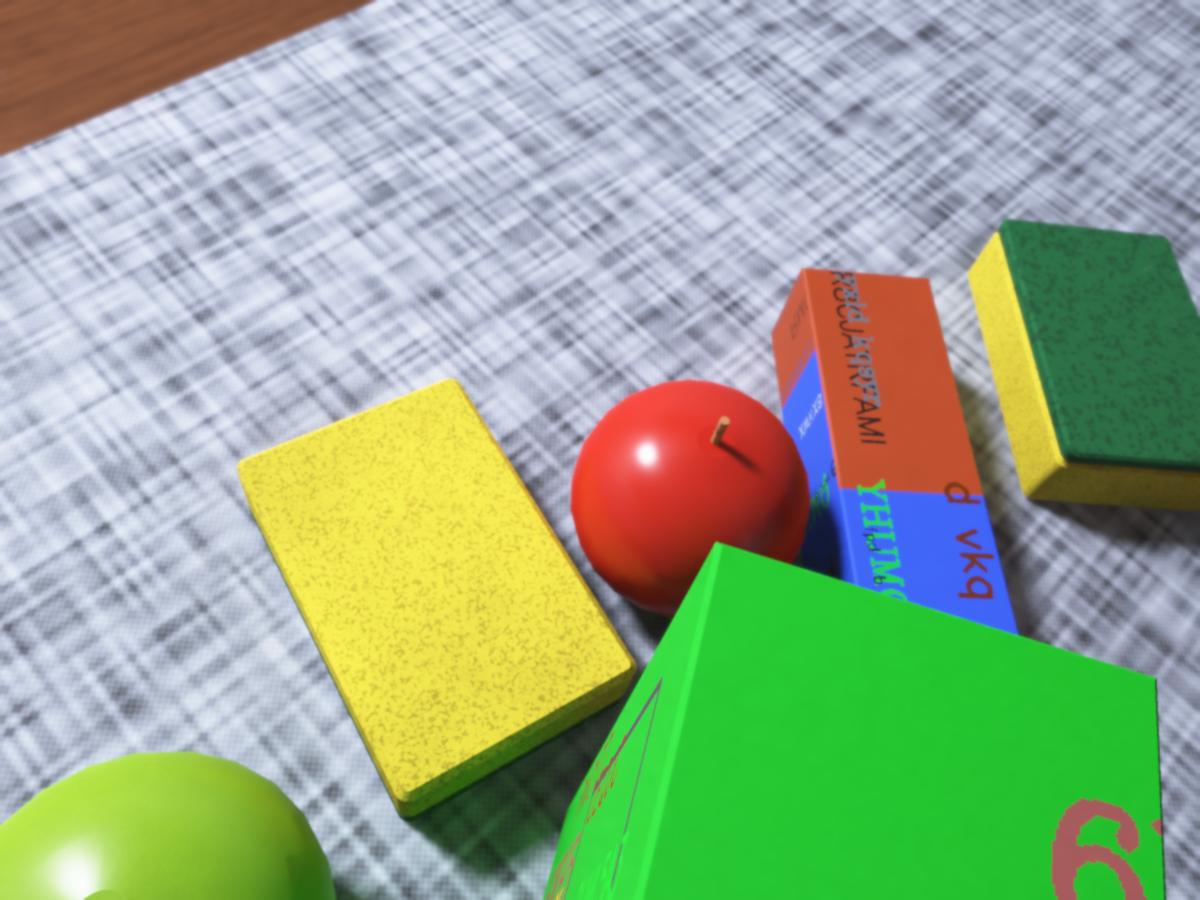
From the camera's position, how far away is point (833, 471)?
0.30m

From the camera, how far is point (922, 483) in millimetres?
297

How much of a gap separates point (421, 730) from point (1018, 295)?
0.841 ft

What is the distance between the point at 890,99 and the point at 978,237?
0.09 metres

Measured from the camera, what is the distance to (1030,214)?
424mm

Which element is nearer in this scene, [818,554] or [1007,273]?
[818,554]

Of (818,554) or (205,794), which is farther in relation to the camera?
(818,554)

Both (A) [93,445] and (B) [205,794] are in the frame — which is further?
(A) [93,445]

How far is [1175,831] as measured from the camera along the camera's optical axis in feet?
0.96

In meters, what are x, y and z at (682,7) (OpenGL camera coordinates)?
(0.038, 0.206, -0.464)

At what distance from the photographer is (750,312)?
0.37 metres

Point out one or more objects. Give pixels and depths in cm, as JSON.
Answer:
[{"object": "sponge", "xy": [1093, 363], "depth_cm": 34.1}]

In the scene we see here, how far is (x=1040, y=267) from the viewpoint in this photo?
1.186 ft

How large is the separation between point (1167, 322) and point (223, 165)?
0.35m

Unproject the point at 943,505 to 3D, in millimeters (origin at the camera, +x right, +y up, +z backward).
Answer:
(102, -16, -294)

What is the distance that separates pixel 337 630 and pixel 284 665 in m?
0.03

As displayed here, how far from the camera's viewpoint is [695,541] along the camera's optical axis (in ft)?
0.84

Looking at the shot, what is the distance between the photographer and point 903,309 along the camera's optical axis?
333 mm
